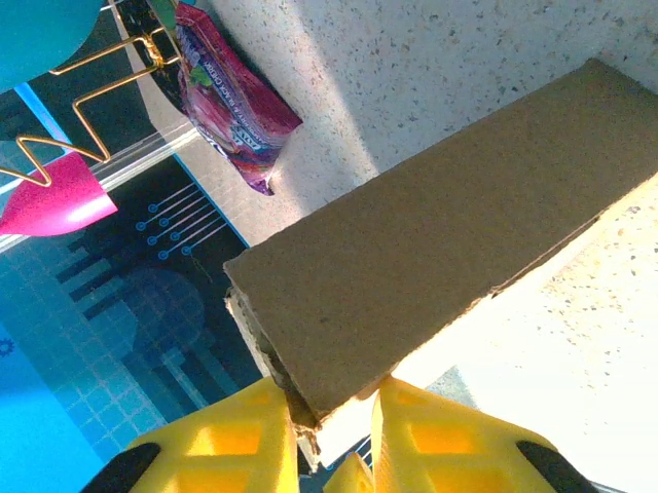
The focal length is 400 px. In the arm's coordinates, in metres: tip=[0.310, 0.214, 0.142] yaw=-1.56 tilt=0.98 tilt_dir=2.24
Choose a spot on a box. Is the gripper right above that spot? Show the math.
Box: pixel (348, 297)
Going straight down, the gripper lands at: (336, 399)
Error right in the image ~ -0.014 m (measured parallel to the ground, though from here the point appears right of the landing spot)
Error up in the image ~ 0.011 m
Image right, in the arm's axes = (cos(yaw), sin(yaw)) = (cos(-1.56), sin(-1.56)) = (0.011, -1.000)
Image up, in the arm's axes = (-sin(yaw), cos(yaw)) = (1.000, 0.011)
Move = error right * image right + error up * image up = -0.014 * (0.011, -1.000) + 0.011 * (1.000, 0.011) = (0.011, 0.014) m
Goal = tip + move = (0.310, 0.214) + (0.011, 0.014) = (0.321, 0.228) m
Distance to move = sqrt(0.011**2 + 0.014**2) = 0.018 m
Lined up (within 0.02 m)? 0.018 < 0.02, so yes
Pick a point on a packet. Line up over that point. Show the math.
Packet: pixel (231, 107)
Going straight down, the gripper lands at: (336, 399)
Error right in the image ~ -0.237 m
Error up in the image ~ -0.103 m (measured parallel to the ground, though from here the point appears above the landing spot)
Image right, in the arm's axes = (cos(yaw), sin(yaw)) = (cos(-1.56), sin(-1.56)) = (0.011, -1.000)
Image up, in the arm's axes = (-sin(yaw), cos(yaw)) = (1.000, 0.011)
Move = error right * image right + error up * image up = -0.237 * (0.011, -1.000) + (-0.103) * (1.000, 0.011) = (-0.106, 0.236) m
Goal = tip + move = (0.310, 0.214) + (-0.106, 0.236) = (0.204, 0.450) m
Distance to move = sqrt((-0.106)**2 + 0.236**2) = 0.259 m
Lined up before moving (within 0.02 m)? 0.259 >= 0.02, so no
